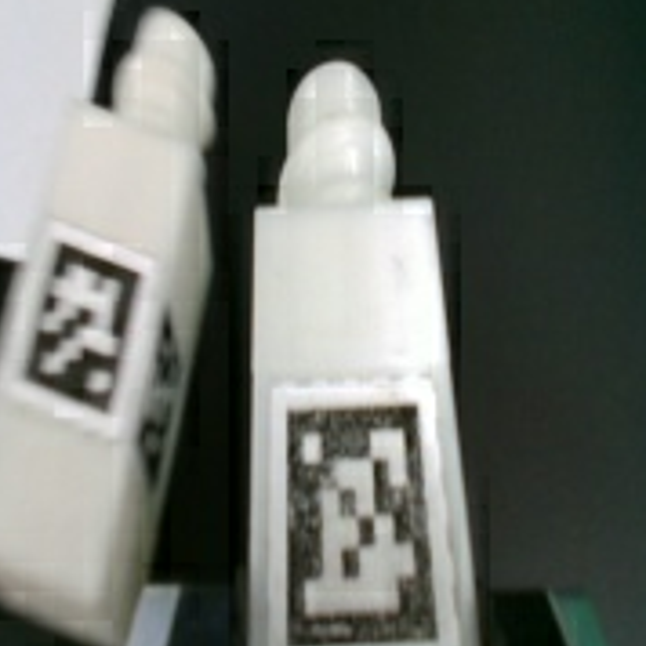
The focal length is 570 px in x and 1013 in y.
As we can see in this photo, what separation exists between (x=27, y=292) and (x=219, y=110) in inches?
2.75

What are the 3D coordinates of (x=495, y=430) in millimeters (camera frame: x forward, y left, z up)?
(148, -44, -15)

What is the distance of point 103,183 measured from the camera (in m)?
0.121

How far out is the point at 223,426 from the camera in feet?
0.465

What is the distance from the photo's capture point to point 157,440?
0.122m

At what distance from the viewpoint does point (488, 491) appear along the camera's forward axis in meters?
0.143

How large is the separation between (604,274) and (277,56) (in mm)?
102

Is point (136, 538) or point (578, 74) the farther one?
point (578, 74)

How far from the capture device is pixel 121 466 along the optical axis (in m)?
0.106

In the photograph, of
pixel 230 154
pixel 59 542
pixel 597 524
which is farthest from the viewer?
pixel 230 154

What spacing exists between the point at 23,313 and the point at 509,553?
0.112m

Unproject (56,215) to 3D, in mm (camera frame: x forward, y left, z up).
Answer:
(118, 55, 12)

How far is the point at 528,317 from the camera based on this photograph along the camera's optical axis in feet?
0.516

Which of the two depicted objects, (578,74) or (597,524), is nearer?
(597,524)

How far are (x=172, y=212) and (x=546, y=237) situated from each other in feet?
0.347

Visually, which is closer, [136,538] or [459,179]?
[136,538]

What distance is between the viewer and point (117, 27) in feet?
0.575

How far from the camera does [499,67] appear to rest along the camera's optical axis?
0.182 m

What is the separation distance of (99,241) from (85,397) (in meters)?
0.019

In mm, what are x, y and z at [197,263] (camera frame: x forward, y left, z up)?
(135, 30, 8)

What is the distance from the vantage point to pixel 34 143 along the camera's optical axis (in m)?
0.160

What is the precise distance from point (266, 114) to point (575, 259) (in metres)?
0.092

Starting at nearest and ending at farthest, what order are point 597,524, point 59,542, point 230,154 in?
point 59,542 < point 597,524 < point 230,154
